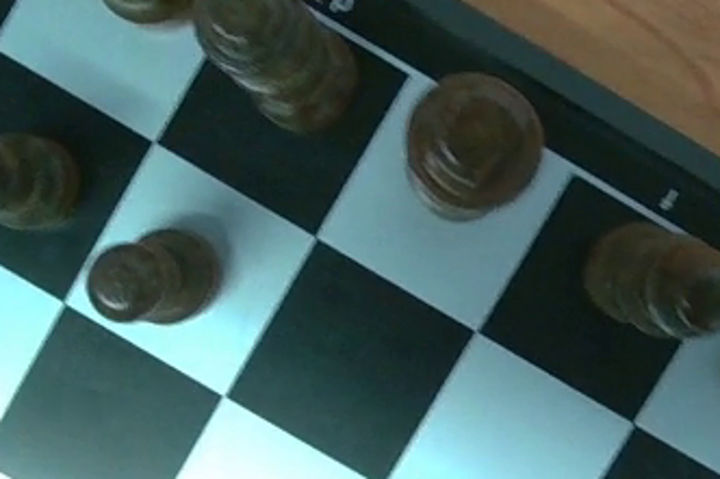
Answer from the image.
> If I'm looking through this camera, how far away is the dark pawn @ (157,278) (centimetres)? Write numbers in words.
Twelve centimetres.
